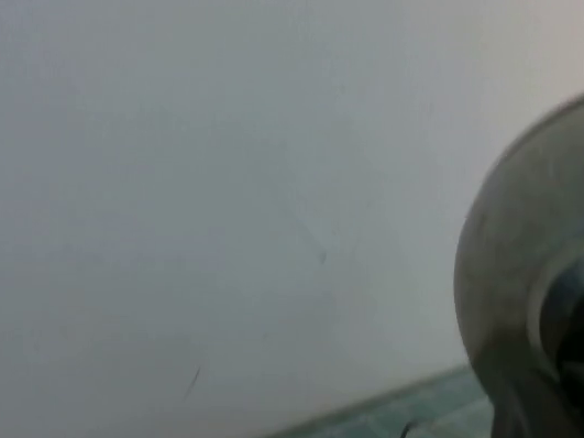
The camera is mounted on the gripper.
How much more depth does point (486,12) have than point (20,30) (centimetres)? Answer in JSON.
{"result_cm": 20.8}
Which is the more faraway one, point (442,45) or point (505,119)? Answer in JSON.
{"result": "point (505,119)"}
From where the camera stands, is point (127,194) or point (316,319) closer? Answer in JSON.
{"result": "point (127,194)"}
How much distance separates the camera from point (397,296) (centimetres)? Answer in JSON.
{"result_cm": 67.8}
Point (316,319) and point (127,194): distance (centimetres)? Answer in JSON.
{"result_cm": 24.3}
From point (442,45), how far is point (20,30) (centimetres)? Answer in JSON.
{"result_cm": 33.9}
